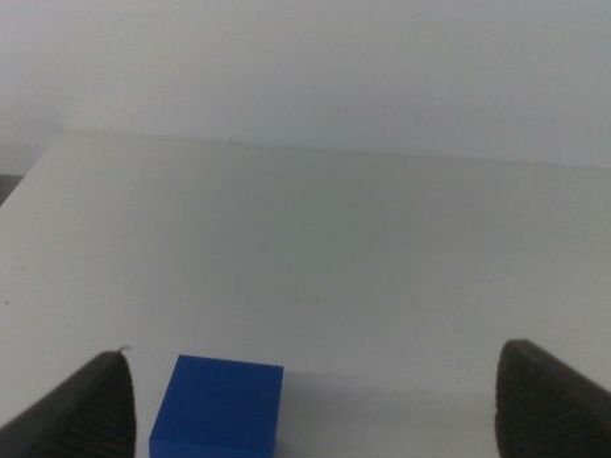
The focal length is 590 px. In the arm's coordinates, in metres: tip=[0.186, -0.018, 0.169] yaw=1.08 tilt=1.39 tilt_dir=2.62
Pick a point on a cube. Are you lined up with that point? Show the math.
Cube: pixel (217, 413)
Spot straight below the gripper: below the picture
Gap right in the picture ≈ -0.025 m
Gap up in the picture ≈ 0.093 m
Picture right, in the arm's axes = (cos(yaw), sin(yaw)) = (cos(1.08), sin(1.08)) = (0.471, 0.882)
Picture up, in the arm's axes = (-sin(yaw), cos(yaw)) = (-0.882, 0.471)
Move = gap right * picture right + gap up * picture up = -0.025 * (0.471, 0.882) + 0.093 * (-0.882, 0.471) = (-0.094, 0.022) m
Target = tip + move = (0.186, -0.018) + (-0.094, 0.022) = (0.092, 0.004) m
Distance to move = sqrt((-0.094)^2 + 0.022^2) = 0.097 m
Lined up (within 0.02 m)? 0.097 >= 0.02, so no
